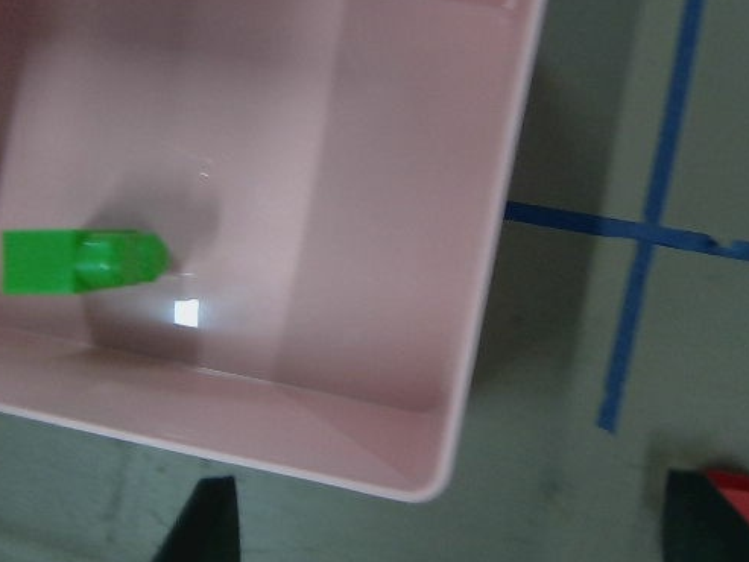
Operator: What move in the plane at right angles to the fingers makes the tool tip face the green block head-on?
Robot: left 17.6 centimetres, then up 2.6 centimetres
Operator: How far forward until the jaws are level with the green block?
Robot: about 17.5 centimetres
